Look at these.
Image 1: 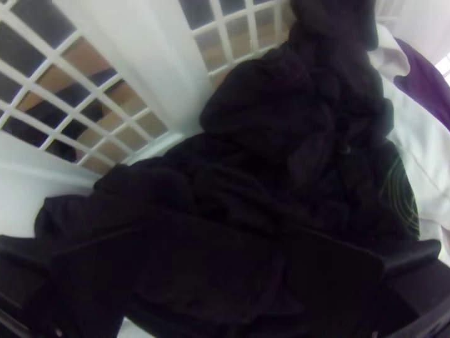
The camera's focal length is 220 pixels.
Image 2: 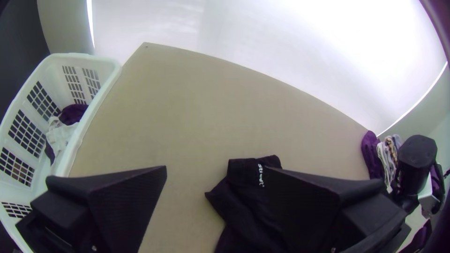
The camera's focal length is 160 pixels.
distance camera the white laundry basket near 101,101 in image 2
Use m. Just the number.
0.283

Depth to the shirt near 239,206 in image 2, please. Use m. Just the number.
0.240

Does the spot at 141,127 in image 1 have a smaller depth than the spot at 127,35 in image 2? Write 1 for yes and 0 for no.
1

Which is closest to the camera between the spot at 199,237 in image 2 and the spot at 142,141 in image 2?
spot at 199,237 in image 2

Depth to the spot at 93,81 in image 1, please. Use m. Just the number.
0.107

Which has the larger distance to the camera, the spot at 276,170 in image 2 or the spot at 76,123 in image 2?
spot at 76,123 in image 2

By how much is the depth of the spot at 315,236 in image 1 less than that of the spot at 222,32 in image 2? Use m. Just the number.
0.406

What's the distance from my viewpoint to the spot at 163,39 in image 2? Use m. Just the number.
0.521

